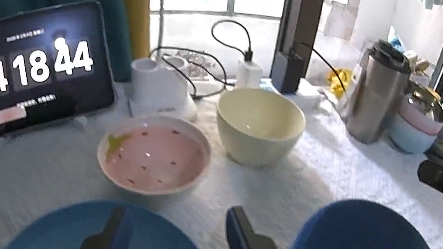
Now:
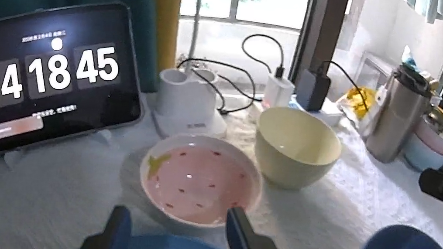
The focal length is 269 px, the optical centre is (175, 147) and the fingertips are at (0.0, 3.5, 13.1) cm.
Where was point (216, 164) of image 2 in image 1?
[175, 142]
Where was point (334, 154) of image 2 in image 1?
[297, 130]
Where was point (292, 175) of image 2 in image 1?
[253, 152]
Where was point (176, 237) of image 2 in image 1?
[137, 209]
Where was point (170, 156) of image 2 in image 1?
[132, 136]
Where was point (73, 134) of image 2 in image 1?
[52, 121]
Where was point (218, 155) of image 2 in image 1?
[176, 134]
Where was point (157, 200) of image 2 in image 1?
[118, 175]
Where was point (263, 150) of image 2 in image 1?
[222, 128]
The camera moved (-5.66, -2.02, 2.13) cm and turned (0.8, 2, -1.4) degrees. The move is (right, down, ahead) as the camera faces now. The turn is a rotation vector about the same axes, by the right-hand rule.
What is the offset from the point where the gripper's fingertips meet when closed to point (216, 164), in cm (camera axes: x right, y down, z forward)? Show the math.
Match in image 1: (175, 142)
Lens distortion: small
Corrected for the turn = (175, 142) rotated by (-0.8, -2, 1.4) degrees = (166, 146)
Disparity in x = 166 − 216 = -50 px
Pixels from centre = 166 − 175 = -9 px
Depth = (focal length × move right − pixels from centre × move ahead) ÷ disparity = (269 × (-5.66) − (-9) × 2.13) ÷ (-50) = (-1522.54 − (-19.17)) ÷ (-50) = -1503.37 ÷ (-50) = 30.1 cm
Right of the camera = (x − centre x) × depth ÷ focal length = (216 − 175) × 30.1 ÷ 269 = 4.6 cm
Down from the camera = (y − centre y) × depth ÷ focal length = (164 − 147) × 30.1 ÷ 269 = 1.9 cm
Offset = (right, down, depth) − fingertips = (4.6, 1.9, 30.1) − (0.0, 3.5, 13.1) = (4.6, -1.6, 17.0) cm
Is that point where the fingertips would close? no
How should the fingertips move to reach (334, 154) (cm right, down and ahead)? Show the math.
Match in image 1: (297, 130)
Lens distortion: too large to triangulate
Depth by eye ≈ 29.3 cm
Right of the camera ≈ 19.9 cm
Down from the camera ≈ 0.9 cm
Offset = (right, down, depth) − fingertips = (19.9, 0.9, 29.3) − (0.0, 3.5, 13.1) = (19.9, -2.6, 16.2) cm
Is that point where the fingertips would close? no
